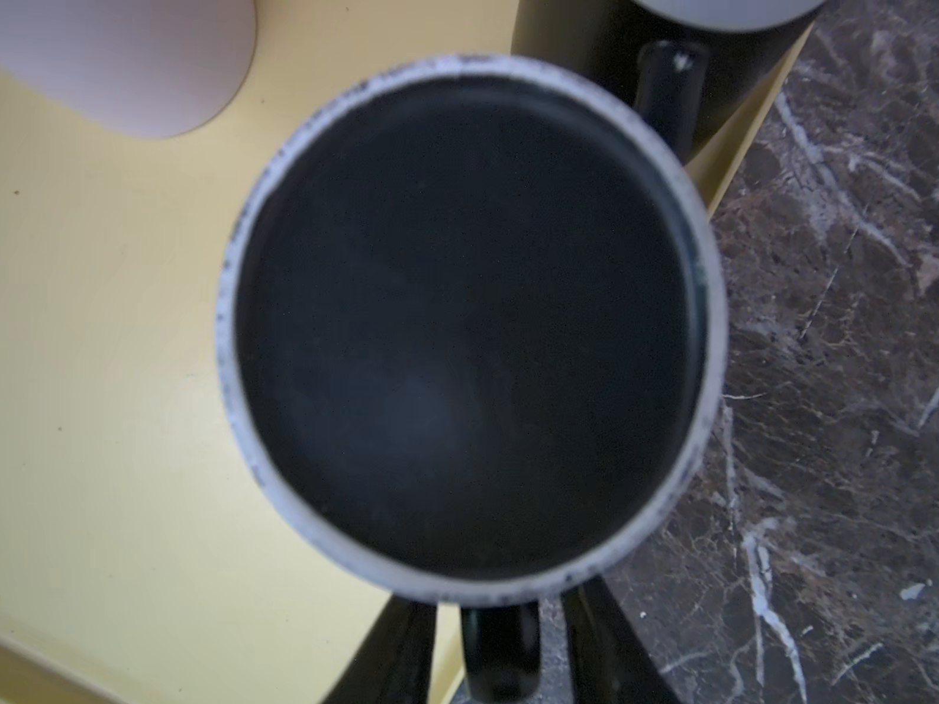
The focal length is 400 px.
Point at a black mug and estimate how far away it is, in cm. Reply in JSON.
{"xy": [680, 57], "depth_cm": 8.9}
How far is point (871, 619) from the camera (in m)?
0.172
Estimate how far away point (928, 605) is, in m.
0.173
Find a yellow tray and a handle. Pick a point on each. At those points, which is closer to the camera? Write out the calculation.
Yellow tray: pixel (128, 585), depth ≈ 15.7 cm
Handle: pixel (495, 674), depth ≈ 7.0 cm
Depths: 7.0 < 15.7
Closer: handle
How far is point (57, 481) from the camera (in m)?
0.154
